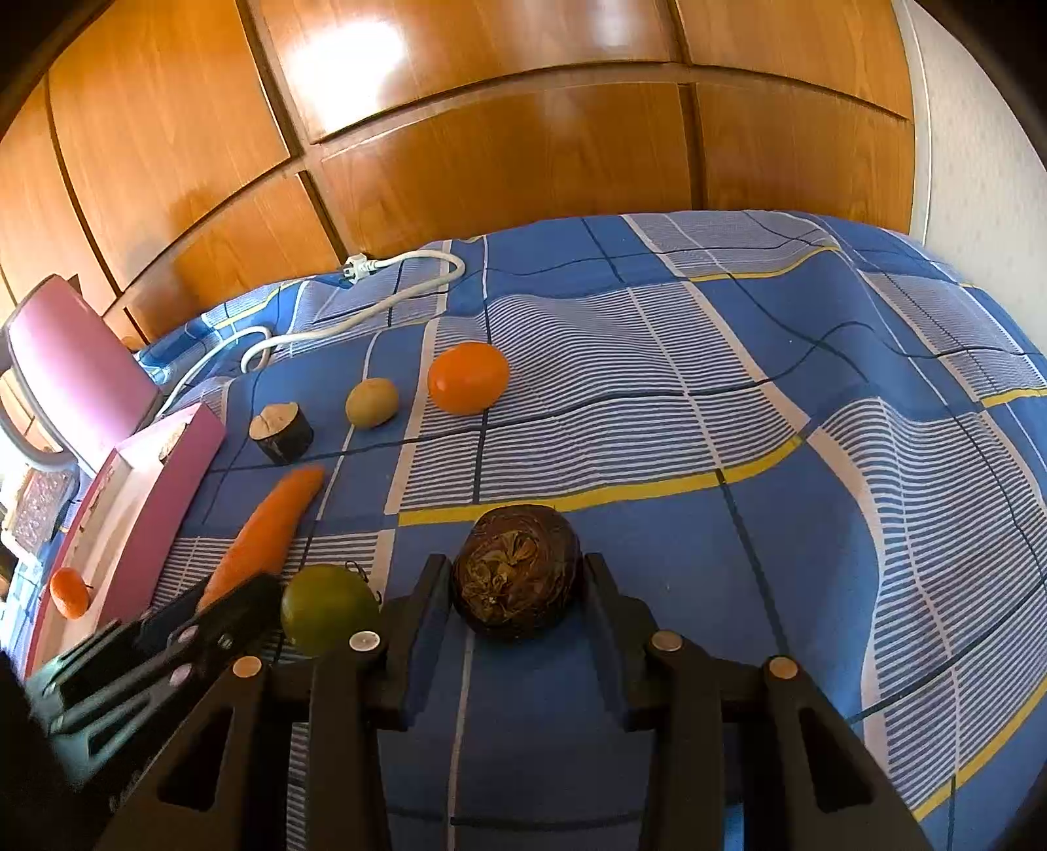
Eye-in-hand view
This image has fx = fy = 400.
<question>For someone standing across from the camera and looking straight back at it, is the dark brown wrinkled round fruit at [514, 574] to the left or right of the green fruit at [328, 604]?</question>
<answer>left</answer>
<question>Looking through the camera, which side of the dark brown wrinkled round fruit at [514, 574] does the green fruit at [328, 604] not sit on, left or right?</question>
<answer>right</answer>
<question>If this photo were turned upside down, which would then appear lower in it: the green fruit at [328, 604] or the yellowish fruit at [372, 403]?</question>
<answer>the yellowish fruit</answer>
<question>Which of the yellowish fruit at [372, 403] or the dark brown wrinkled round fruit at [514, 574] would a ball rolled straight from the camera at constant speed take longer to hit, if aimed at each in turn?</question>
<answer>the yellowish fruit</answer>
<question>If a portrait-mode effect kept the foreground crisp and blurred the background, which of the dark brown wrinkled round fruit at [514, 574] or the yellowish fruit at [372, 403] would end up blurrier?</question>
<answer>the yellowish fruit</answer>
